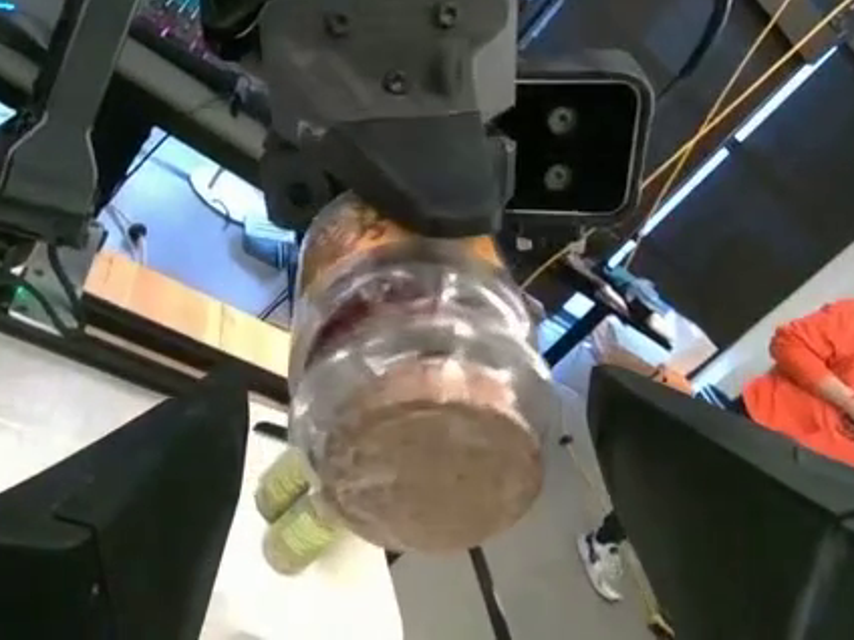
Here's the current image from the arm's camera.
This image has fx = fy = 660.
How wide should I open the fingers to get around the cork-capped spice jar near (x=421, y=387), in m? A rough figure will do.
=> It's about 0.04 m across.
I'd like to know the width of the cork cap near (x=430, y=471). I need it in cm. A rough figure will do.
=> About 3 cm.
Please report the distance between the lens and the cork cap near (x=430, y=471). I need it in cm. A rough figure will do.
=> Maybe 9 cm.
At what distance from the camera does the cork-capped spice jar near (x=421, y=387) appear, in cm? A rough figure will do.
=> The depth is 9 cm.
